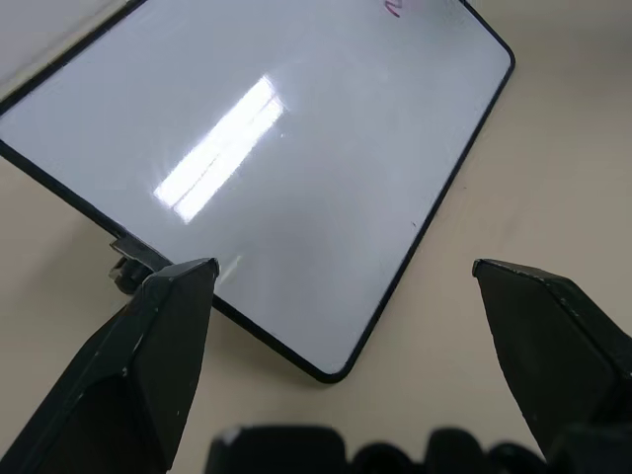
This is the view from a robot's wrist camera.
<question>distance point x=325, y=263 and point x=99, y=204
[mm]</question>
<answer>It comes to 94 millimetres.</answer>
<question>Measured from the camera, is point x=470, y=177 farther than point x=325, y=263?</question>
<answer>Yes</answer>
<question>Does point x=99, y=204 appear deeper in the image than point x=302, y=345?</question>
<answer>No</answer>
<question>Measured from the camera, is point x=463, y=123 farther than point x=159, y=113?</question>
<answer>Yes</answer>
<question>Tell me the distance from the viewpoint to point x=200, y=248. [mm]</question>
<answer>Its depth is about 154 millimetres.</answer>
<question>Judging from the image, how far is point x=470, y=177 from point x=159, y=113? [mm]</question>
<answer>173 millimetres or so.</answer>
